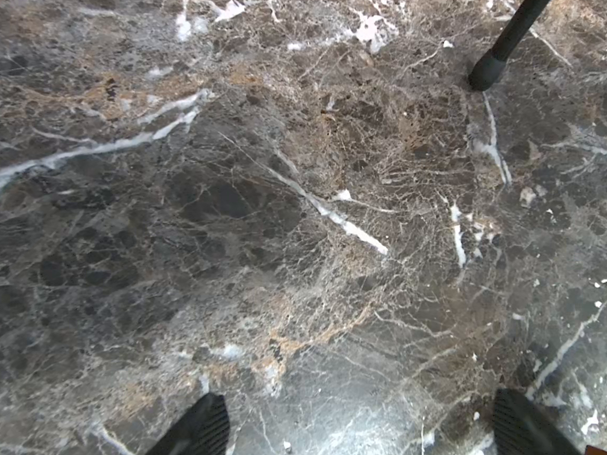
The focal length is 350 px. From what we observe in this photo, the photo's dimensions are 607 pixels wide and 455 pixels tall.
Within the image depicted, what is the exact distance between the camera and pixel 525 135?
0.25m

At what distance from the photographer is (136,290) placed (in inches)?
7.25

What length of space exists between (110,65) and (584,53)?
0.37 metres

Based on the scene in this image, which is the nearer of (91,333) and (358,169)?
(91,333)

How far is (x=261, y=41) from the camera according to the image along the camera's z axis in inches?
8.51

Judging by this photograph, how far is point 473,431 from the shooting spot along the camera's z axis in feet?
0.68

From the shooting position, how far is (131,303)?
0.18 m

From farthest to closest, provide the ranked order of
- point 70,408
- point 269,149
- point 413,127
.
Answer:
point 413,127 → point 269,149 → point 70,408

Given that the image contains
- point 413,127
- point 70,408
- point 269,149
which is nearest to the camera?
point 70,408

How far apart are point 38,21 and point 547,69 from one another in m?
0.35

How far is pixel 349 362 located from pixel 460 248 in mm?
99

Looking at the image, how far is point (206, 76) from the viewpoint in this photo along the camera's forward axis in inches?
8.13

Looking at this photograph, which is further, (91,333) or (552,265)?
(552,265)

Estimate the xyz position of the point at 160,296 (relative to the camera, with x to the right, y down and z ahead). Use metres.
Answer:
(-0.067, 0.030, 0.186)

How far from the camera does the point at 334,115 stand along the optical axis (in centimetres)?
21.9

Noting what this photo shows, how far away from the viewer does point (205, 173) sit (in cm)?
19.8

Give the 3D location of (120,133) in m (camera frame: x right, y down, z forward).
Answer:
(-0.090, -0.045, 0.193)

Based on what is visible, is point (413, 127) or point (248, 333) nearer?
point (248, 333)

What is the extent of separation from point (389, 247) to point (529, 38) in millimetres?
219

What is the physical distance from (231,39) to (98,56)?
0.223 feet

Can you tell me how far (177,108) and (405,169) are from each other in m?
0.14

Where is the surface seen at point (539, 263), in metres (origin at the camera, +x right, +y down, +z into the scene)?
(0.171, 0.024, 0.235)

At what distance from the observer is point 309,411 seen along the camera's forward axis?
19.1 cm
